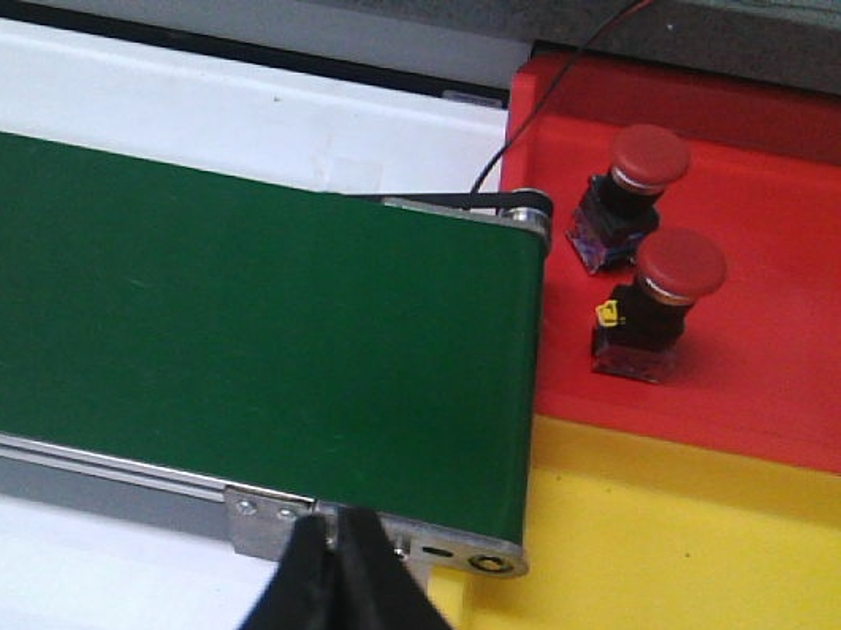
distance from camera to the green conveyor belt	329 mm
distance from camera to the red tray near [762, 317]	423 mm
distance from camera to the yellow tray near [651, 619]	335 mm
fingers-to-yellow tray near [651, 619] vertical offset, gripper frame	down: 149 mm
fingertip-to-yellow tray near [651, 619] lateral offset	right: 133 mm
